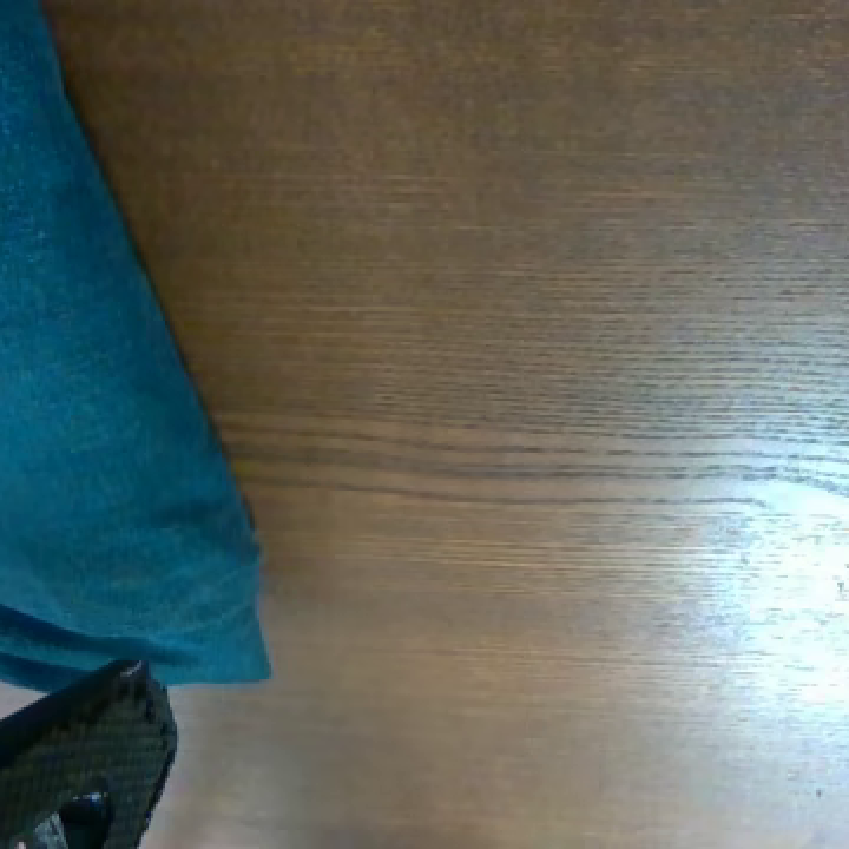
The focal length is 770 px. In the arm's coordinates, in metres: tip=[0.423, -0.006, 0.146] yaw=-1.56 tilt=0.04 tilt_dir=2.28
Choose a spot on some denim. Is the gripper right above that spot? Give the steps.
Denim: at (8, 508)
Where the gripper would land: (535, 313)
Offset right in the picture ~ -0.146 m
Offset up in the picture ~ -0.043 m
Picture right, in the arm's axes = (cos(yaw), sin(yaw)) = (cos(-1.56), sin(-1.56)) = (0.011, -1.000)
Picture up, in the arm's axes = (-sin(yaw), cos(yaw)) = (1.000, 0.011)
Move = offset right * picture right + offset up * picture up = -0.146 * (0.011, -1.000) + (-0.043) * (1.000, 0.011) = (-0.045, 0.146) m
Goal = tip + move = (0.423, -0.006) + (-0.045, 0.146) = (0.378, 0.140) m
Length of the move = sqrt((-0.045)**2 + 0.146**2) = 0.153 m
Lined up (within 0.02 m)? 0.153 >= 0.02, so no
